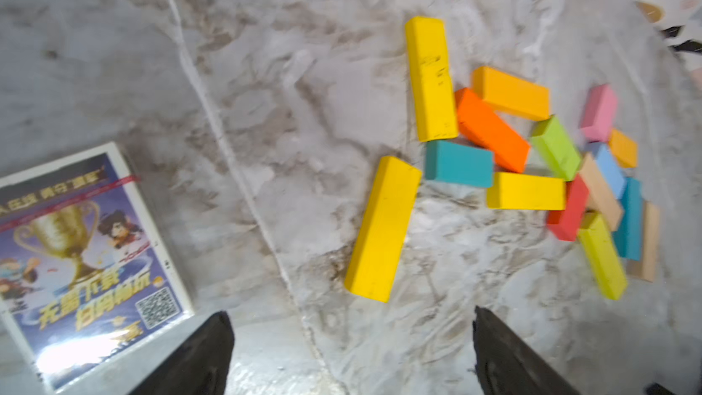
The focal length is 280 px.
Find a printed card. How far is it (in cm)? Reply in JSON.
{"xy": [70, 264], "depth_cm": 12.4}
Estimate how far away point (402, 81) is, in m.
0.223
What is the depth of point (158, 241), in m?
0.138
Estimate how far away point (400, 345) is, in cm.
20.6
